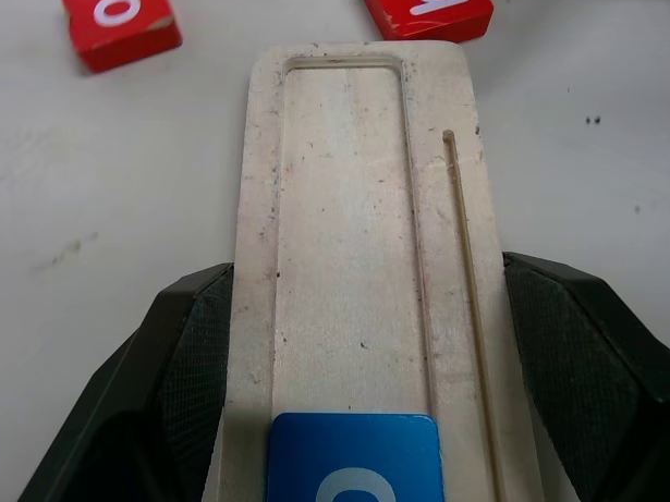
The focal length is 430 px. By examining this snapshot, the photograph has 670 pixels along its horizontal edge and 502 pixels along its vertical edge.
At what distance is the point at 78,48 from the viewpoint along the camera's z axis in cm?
13.0

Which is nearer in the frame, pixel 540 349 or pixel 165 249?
pixel 540 349

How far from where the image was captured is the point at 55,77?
0.136m

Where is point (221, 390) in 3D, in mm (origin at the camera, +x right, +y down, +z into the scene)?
(-23, 29, 87)

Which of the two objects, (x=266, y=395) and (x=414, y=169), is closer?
(x=266, y=395)

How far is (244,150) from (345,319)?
0.053 meters

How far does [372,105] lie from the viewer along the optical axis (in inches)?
4.78

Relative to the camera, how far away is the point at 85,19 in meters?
0.134

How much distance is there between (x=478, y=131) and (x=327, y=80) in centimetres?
4.6

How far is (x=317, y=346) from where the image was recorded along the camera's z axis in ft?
0.313

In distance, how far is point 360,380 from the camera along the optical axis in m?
0.092

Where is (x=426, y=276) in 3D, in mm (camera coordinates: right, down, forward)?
(21, 6, 100)

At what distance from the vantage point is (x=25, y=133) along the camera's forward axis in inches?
5.06

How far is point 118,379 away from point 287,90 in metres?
0.092

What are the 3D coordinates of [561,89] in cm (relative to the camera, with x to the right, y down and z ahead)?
(6.8, -4.8, 12.7)

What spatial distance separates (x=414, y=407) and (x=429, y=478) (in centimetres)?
1.4

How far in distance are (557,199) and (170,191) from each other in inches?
4.08

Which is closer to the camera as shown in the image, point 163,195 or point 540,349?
point 540,349

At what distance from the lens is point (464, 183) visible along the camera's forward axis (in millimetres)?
108

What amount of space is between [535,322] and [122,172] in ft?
0.372

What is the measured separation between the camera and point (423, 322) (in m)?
0.097
